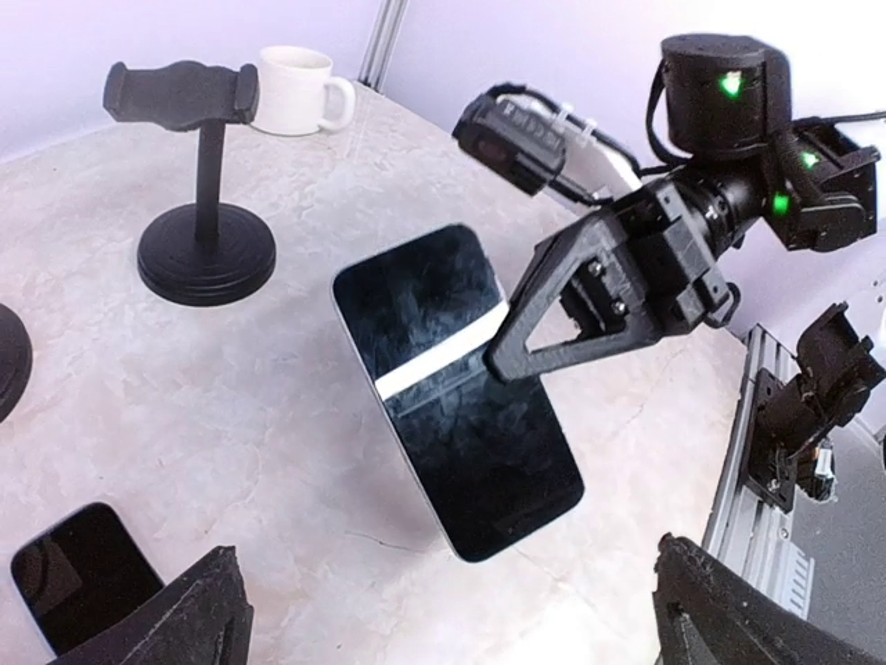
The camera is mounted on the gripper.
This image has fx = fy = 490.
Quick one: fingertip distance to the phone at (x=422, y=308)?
Roughly 12.3 cm.
